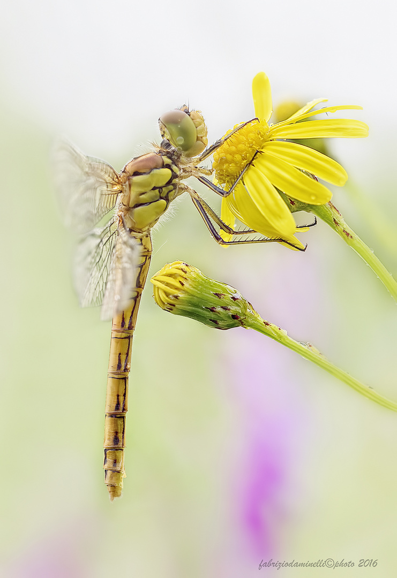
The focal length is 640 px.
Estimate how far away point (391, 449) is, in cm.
10.1
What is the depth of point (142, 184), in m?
0.071
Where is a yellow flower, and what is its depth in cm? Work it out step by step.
Pixel: (278, 164)
Endpoints: (226, 238), (325, 98)
Size in the image = √((325 - 226)² + (238 - 98)²) = 171 px
True size ≈ 1.6 cm
Distance = focal length · true size / size in the image = 640 · 1.6 / 171 = 6.0 cm
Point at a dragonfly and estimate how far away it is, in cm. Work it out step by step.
Pixel: (129, 241)
Endpoints: (112, 498), (164, 114)
Size in the image = √((164 - 112)² + (498 - 114)²) = 388 px
True size ≈ 4.4 cm
Distance = focal length · true size / size in the image = 640 · 4.4 / 388 = 7.3 cm
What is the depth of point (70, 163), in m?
0.073
